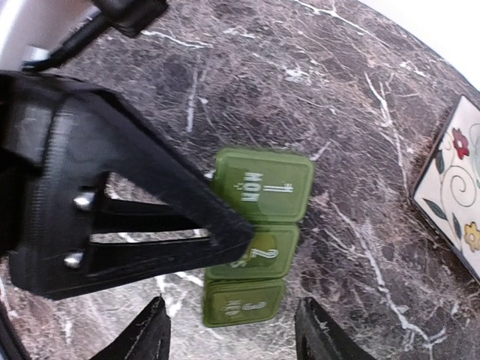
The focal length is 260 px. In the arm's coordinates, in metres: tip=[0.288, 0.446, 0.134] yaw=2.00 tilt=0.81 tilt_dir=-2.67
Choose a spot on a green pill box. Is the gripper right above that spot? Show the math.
Green pill box: pixel (232, 303)
Where the gripper would land: (235, 306)
Offset right in the picture ≈ 0.000 m
Offset up in the picture ≈ 0.001 m
Picture right, in the arm's axes = (cos(yaw), sin(yaw)) = (cos(2.00), sin(2.00)) = (-0.416, 0.909)
Picture up, in the arm's axes = (-sin(yaw), cos(yaw)) = (-0.909, -0.416)
Move = offset right · picture right + offset up · picture up = 0.000 · (-0.416, 0.909) + 0.001 · (-0.909, -0.416) = (-0.001, 0.000) m
Goal = tip + move = (0.288, 0.446) + (-0.001, 0.000) = (0.287, 0.446) m
Distance to move = √((-0.001)² + 0.000²) = 0.001 m
Lined up (within 0.02 m)? 0.001 < 0.02, so yes
